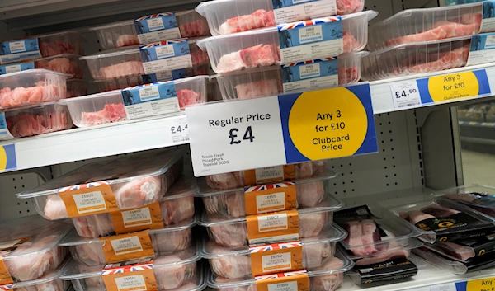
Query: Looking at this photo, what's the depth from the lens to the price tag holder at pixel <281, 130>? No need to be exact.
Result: 0.51 m.
